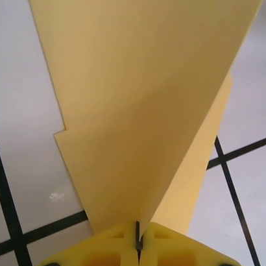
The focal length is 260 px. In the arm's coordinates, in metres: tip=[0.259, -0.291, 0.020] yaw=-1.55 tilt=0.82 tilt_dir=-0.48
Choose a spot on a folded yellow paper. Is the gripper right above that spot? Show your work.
Folded yellow paper: pixel (143, 101)
Spot straight below the gripper: (126, 232)
Offset right in the picture ~ 0.004 m
Offset up in the picture ~ 0.054 m
Picture right, in the arm's axes = (cos(yaw), sin(yaw)) = (cos(-1.55), sin(-1.55)) = (0.021, -1.000)
Picture up, in the arm's axes = (-sin(yaw), cos(yaw)) = (1.000, 0.021)
Move = offset right * picture right + offset up * picture up = 0.004 * (0.021, -1.000) + 0.054 * (1.000, 0.021) = (0.054, -0.003) m
Target = tip + move = (0.259, -0.291) + (0.054, -0.003) = (0.313, -0.294) m
Distance to move = sqrt(0.054**2 + (-0.003)**2) = 0.054 m
Lined up (within 0.02 m)? 0.054 >= 0.02, so no
